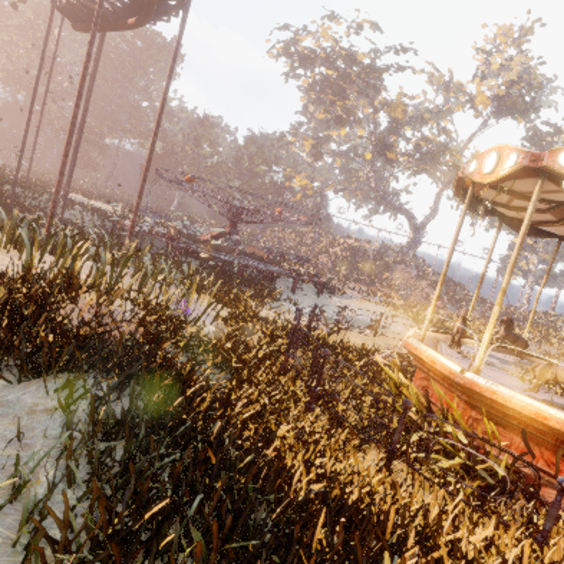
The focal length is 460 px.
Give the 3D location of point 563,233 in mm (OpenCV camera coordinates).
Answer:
(7194, -1224, 11410)

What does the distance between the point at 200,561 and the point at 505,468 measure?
20.5 ft

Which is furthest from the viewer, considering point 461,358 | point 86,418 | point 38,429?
point 461,358

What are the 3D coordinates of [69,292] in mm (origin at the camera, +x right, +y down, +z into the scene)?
(-3088, 163, 6881)

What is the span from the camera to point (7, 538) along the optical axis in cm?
250

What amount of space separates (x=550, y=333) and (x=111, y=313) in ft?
135

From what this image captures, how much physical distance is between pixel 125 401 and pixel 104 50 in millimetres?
82382

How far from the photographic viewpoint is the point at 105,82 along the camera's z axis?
7594 centimetres

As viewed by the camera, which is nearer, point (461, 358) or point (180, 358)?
point (180, 358)

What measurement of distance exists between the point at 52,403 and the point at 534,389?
6932 millimetres

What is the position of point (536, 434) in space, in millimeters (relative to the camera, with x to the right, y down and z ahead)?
(3695, 2215, 6425)

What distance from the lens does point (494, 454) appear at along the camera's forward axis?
695 cm

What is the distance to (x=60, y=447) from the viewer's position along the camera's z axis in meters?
3.69

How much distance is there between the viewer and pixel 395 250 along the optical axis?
5781 centimetres

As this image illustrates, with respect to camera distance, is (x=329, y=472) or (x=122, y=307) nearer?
(x=329, y=472)

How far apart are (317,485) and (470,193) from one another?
6741 millimetres

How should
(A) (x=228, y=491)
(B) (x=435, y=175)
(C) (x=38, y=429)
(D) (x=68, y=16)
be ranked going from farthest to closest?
(B) (x=435, y=175) > (D) (x=68, y=16) > (C) (x=38, y=429) > (A) (x=228, y=491)

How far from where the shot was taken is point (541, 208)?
9650mm

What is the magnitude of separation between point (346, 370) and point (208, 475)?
25.7 ft

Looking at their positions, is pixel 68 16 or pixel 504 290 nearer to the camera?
pixel 504 290

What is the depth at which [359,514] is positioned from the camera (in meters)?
4.19

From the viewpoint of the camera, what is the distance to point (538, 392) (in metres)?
7.94

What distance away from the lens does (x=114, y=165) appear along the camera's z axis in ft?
262
